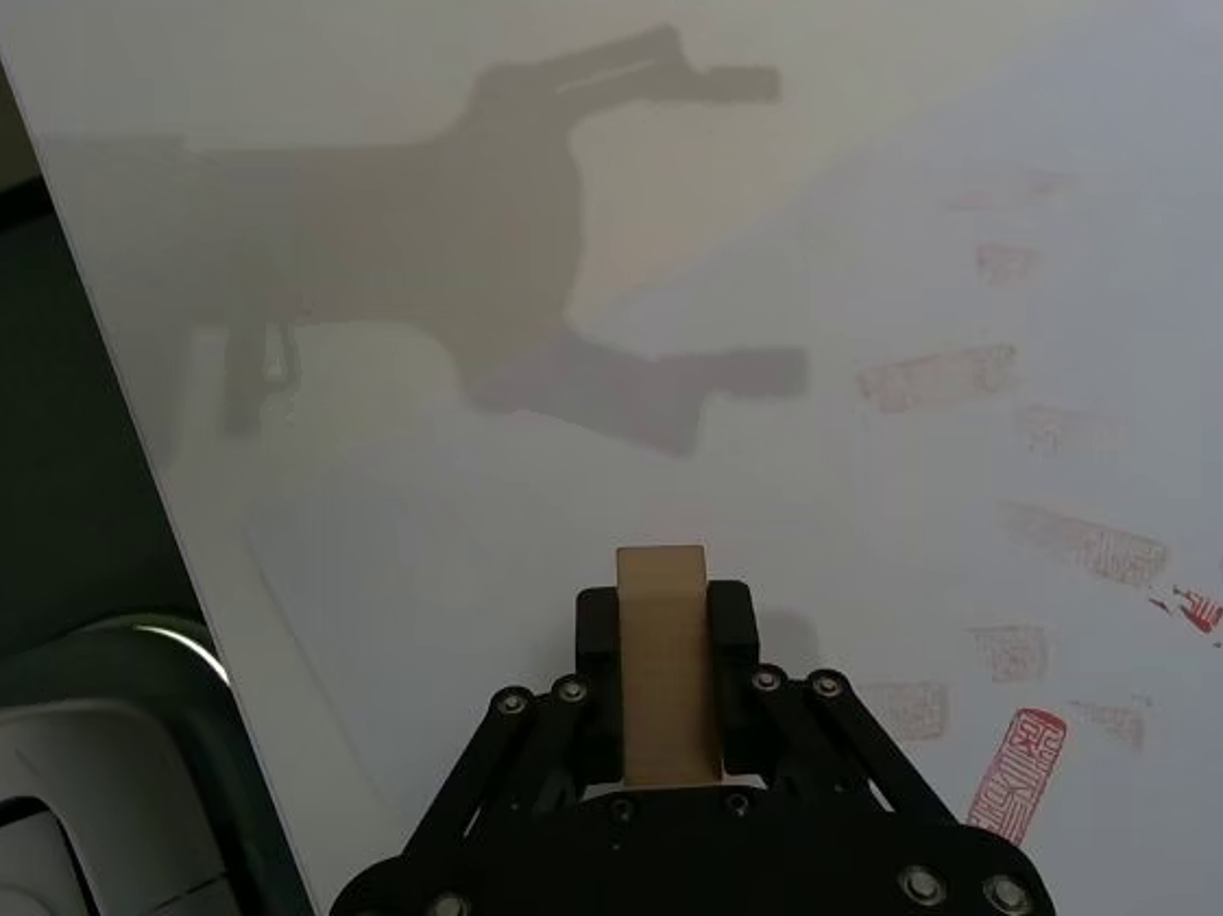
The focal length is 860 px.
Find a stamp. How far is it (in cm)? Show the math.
Pixel: (1008, 794)
Edge pixels: (992, 760), (1046, 785)
Span in pixels = √((1046 − 992)² + (785 − 760)²) = 60 px
Physical span ≈ 1.3 cm
Depth = focal length × physical span ÷ span in pixels = 860 × 1.3 ÷ 60 = 18.6 cm
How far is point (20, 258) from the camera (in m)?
1.102
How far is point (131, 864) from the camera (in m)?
0.498
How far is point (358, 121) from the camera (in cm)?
24.9
